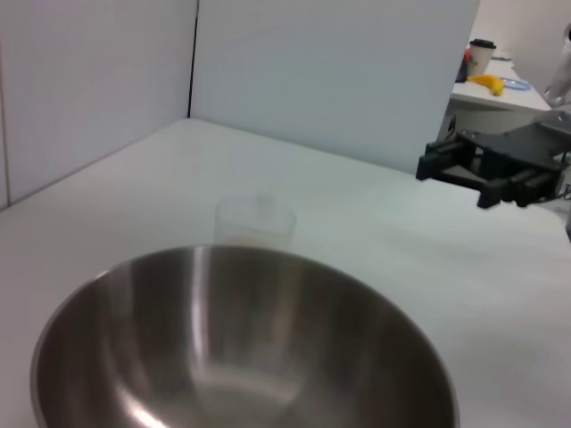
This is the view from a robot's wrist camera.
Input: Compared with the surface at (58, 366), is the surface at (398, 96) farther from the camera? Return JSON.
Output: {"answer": true}
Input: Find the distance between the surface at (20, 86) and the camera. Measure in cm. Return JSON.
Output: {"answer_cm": 53}
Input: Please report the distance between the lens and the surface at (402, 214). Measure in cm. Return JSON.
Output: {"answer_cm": 70}
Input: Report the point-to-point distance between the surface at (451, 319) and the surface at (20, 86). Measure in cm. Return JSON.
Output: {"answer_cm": 46}
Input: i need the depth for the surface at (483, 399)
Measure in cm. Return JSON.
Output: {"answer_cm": 42}
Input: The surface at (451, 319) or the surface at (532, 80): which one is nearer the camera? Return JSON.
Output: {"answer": "surface at (451, 319)"}
